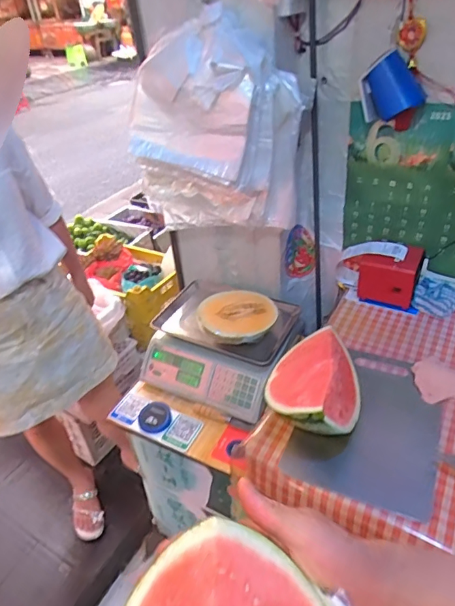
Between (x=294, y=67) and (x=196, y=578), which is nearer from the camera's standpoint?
(x=196, y=578)

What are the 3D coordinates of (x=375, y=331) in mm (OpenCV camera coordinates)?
(335, 64, 1045)

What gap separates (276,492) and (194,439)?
293 millimetres

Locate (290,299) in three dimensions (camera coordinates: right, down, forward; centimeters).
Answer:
(18.2, -1.2, 132.7)

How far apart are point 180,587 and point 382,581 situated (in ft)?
0.484

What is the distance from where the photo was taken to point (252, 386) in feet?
3.455

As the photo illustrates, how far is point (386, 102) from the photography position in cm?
96.1

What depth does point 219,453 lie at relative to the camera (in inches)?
39.74

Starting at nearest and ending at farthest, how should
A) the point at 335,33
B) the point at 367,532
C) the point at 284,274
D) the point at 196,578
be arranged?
the point at 196,578
the point at 367,532
the point at 335,33
the point at 284,274

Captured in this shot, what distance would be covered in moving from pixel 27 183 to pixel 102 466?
3.605 feet

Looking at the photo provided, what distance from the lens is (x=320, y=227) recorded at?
1229 mm

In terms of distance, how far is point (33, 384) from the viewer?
1.071m

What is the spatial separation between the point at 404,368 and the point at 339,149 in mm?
547

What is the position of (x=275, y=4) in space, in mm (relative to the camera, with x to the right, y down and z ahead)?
(96, -602, 891)

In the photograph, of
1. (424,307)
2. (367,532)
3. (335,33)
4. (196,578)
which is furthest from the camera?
(424,307)

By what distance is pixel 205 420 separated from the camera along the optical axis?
107.5 cm

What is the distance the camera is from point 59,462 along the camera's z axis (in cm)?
143.8

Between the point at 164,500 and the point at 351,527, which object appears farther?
the point at 164,500

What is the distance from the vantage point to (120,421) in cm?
109.4

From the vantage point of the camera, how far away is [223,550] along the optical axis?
0.930 feet

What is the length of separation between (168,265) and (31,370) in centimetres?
77.9

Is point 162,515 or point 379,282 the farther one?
point 162,515

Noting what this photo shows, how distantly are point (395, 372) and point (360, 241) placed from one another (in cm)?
39.6
